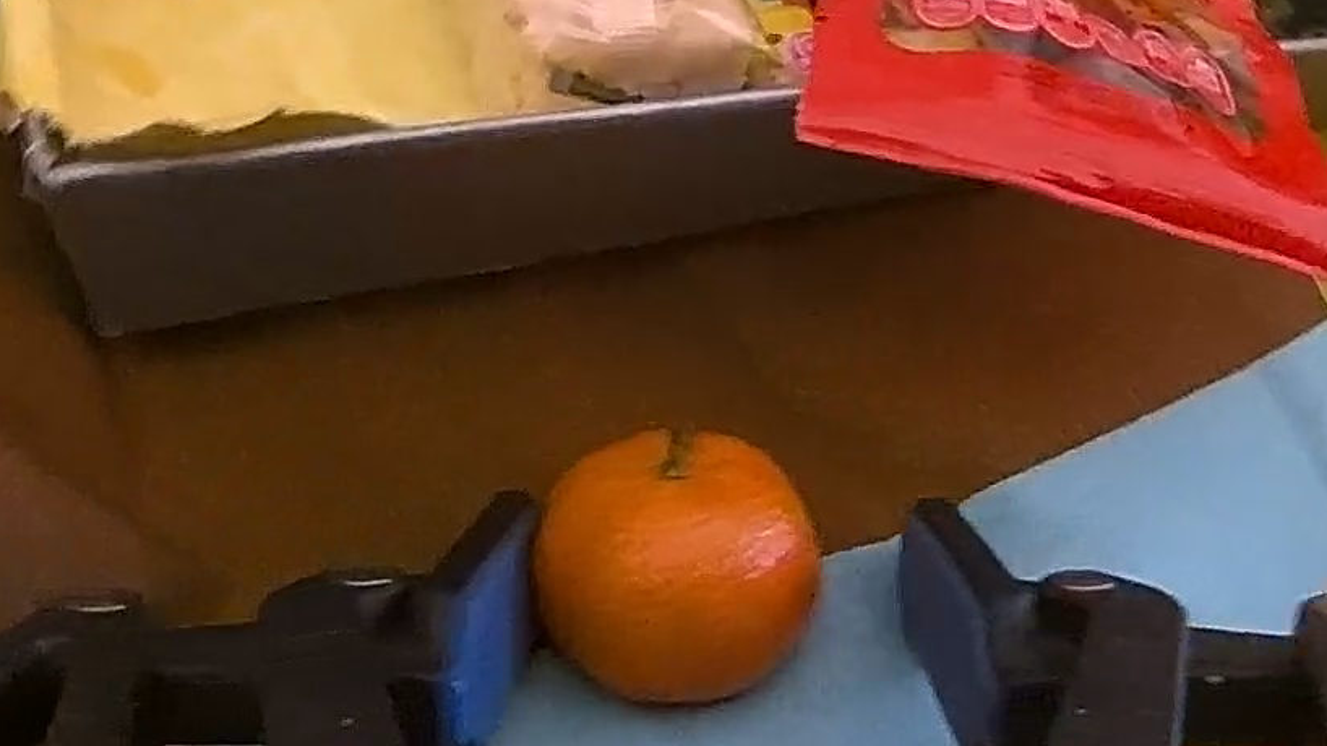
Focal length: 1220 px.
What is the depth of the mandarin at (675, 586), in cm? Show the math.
True span: about 3.4 cm
Opposite edges: (667, 708), (686, 429)
Span in the image = sqrt((686 - 667)^2 + (708 - 429)^2) = 280 px
Distance = focal length * true span / span in the image = 1220 * 3.4 / 280 = 14.8 cm
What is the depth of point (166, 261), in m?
0.139
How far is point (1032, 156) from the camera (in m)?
0.148
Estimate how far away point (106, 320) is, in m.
0.144
